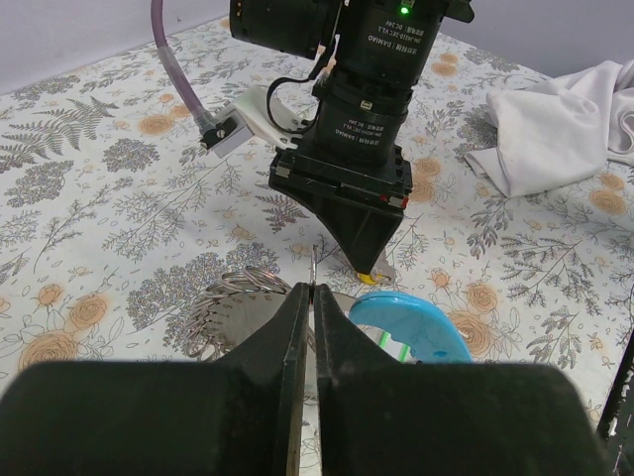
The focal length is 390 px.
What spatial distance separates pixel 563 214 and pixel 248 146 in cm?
35.5

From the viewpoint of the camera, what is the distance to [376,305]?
157mm

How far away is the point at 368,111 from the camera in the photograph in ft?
0.77

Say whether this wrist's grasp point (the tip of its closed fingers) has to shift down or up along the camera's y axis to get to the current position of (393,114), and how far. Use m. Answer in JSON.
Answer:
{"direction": "up", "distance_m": 0.099}

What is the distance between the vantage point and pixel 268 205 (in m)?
0.39

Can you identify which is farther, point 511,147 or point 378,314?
point 511,147

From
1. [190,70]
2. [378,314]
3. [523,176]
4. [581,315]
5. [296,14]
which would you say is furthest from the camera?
[190,70]

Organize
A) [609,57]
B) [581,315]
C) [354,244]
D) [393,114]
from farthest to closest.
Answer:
1. [609,57]
2. [581,315]
3. [354,244]
4. [393,114]

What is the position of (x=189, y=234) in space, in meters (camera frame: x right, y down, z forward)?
(-0.122, -0.008, 0.361)

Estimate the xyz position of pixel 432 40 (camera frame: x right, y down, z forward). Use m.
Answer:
(0.065, -0.117, 0.220)

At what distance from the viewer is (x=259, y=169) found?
1.385 ft

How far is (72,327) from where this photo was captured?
297mm

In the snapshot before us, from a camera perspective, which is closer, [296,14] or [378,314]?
[378,314]

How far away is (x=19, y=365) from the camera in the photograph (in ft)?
0.91

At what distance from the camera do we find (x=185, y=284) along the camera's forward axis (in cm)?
32.8

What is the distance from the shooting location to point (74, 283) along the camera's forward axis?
322 millimetres

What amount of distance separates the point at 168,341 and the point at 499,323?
27.0cm

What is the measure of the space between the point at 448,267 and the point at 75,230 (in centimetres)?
34.8

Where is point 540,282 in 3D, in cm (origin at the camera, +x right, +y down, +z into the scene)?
(20.4, 3.6, 35.3)

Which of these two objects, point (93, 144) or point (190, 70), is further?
point (190, 70)

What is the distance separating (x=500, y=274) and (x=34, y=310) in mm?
400

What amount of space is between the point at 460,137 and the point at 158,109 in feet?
1.24

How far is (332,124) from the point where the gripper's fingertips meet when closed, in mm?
135

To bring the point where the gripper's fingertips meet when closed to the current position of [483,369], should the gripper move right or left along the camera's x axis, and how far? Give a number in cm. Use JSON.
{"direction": "right", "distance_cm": 1.8}

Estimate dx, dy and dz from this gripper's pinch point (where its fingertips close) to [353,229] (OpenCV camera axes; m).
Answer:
(0.030, -0.029, 0.151)

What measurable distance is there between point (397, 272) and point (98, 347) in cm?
25.1

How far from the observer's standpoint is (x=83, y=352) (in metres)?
0.29
